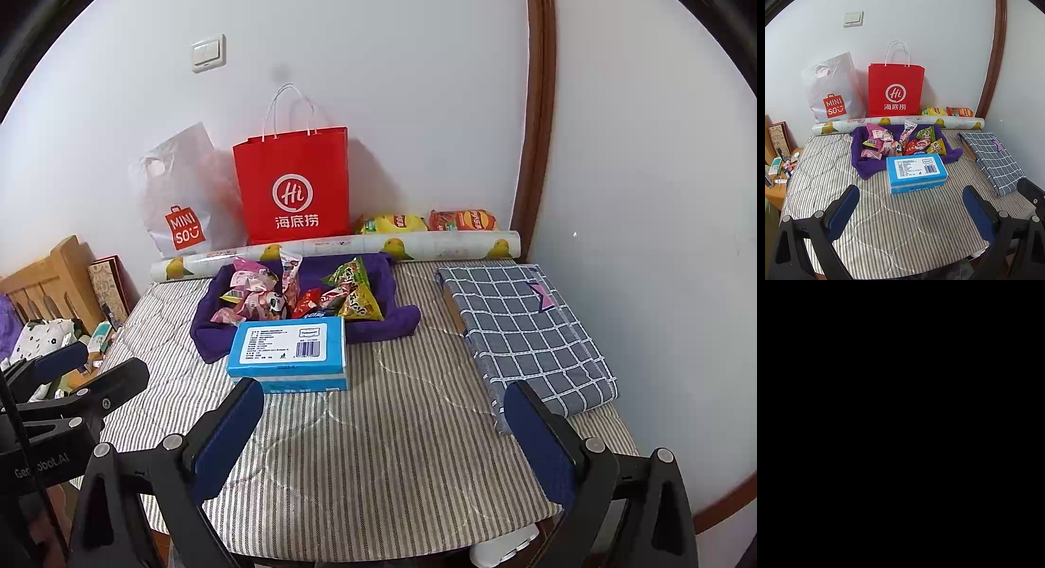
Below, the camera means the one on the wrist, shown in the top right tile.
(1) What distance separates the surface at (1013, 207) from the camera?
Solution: The depth is 11.4 in.
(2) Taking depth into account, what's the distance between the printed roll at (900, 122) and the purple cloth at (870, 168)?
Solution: It's about 10.0 in.
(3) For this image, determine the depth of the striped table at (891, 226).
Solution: Approximately 10.3 in.
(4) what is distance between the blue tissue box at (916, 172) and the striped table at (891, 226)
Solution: It comes to 5.9 in.
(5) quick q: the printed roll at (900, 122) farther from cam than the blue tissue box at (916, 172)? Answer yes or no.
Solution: yes
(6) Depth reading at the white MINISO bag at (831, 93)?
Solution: It's roughly 17.2 in from the lens.
